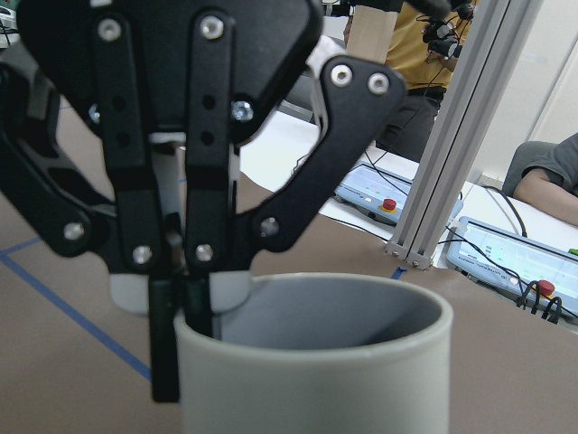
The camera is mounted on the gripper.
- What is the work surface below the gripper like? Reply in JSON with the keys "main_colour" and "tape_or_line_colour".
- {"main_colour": "brown", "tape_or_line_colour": "blue"}
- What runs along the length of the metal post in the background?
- Straight lengthwise grooves
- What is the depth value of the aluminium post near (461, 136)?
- 20.8 inches
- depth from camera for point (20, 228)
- 21.6 inches
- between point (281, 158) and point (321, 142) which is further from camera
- Point (281, 158)
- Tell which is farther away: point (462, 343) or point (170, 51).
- Point (462, 343)
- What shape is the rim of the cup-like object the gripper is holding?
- The rim is round.
